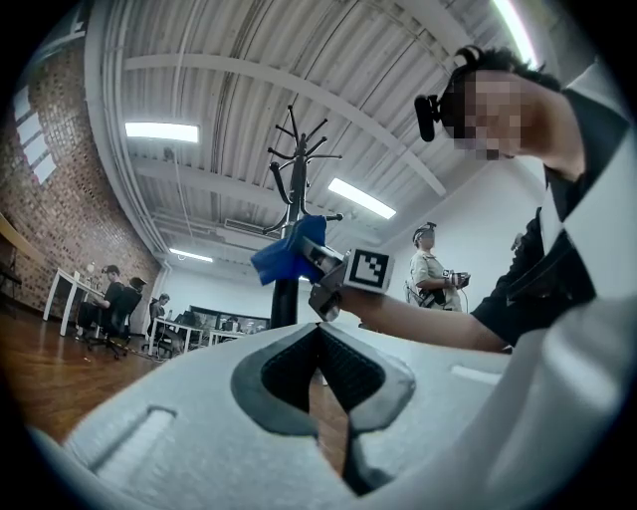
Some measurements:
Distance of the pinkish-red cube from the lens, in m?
I can't see the pinkish-red cube here.
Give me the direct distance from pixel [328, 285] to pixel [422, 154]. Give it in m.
roughly 2.81 meters
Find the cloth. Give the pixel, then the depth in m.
[290, 251], 0.28 meters
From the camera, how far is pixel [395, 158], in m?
roughly 2.01 meters
